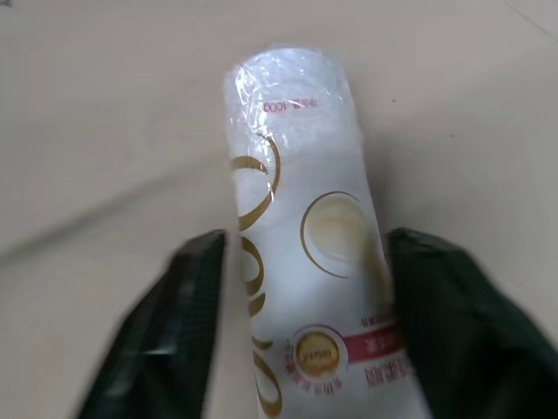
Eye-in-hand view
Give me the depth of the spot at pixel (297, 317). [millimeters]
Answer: It's roughly 88 mm from the lens.
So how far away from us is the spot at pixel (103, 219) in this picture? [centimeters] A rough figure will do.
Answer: I'd say 12 cm.
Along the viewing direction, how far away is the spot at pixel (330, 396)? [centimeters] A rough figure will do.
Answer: It's roughly 8 cm from the lens.
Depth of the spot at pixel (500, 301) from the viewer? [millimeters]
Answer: That's 66 mm.
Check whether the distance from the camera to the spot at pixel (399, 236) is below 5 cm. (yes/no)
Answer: no
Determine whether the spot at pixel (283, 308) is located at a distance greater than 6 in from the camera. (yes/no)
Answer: no
